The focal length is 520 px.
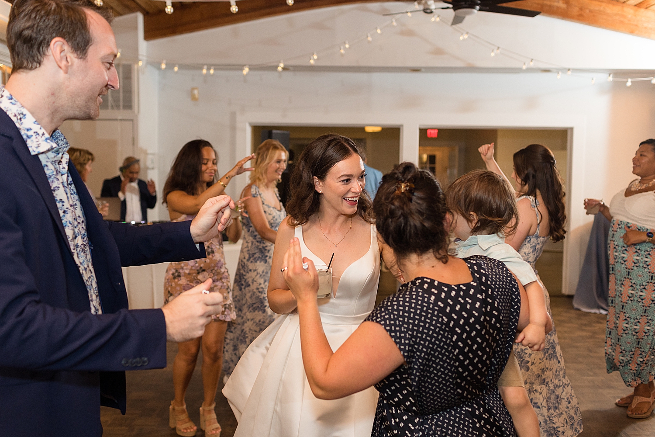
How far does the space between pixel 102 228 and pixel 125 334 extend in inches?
15.3

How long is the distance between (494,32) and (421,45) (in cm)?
86

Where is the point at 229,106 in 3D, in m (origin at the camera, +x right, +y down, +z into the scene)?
(-1.24, -1.42, 6.56)

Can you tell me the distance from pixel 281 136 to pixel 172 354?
276 cm

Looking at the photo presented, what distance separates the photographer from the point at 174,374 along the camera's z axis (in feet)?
9.55

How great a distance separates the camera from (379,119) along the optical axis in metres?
6.46

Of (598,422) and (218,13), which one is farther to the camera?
(218,13)

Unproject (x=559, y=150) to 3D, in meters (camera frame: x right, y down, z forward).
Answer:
(3.37, -0.98, 7.52)

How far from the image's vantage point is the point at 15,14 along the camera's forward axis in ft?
3.65

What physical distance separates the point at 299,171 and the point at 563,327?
4.21 metres

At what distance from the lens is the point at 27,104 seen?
3.66ft

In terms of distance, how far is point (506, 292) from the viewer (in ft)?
4.09

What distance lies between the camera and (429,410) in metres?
1.19

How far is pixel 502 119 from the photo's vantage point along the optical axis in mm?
6457

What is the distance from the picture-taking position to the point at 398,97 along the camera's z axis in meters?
6.54

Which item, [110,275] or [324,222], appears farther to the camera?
[324,222]

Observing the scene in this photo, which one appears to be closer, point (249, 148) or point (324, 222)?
point (324, 222)

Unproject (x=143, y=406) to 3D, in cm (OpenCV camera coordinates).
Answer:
(-116, 118, 326)

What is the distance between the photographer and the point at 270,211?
3465 millimetres

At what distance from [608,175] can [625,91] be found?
107 cm

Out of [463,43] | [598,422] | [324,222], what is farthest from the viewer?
[463,43]

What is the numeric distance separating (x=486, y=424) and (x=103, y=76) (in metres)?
1.21

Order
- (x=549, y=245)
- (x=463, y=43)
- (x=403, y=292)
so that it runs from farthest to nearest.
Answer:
(x=549, y=245) > (x=463, y=43) > (x=403, y=292)
